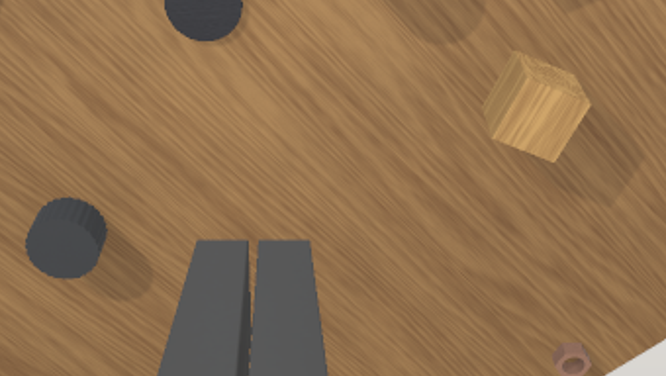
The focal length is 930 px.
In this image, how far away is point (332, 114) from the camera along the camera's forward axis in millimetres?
320

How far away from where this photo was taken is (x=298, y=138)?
1.065 feet

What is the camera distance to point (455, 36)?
30.6 centimetres

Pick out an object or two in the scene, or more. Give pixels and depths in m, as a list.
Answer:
- cube (535,106): 0.293 m
- nut (570,367): 0.375 m
- coin (202,2): 0.297 m

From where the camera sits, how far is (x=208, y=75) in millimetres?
312

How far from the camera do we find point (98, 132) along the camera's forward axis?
0.323 metres
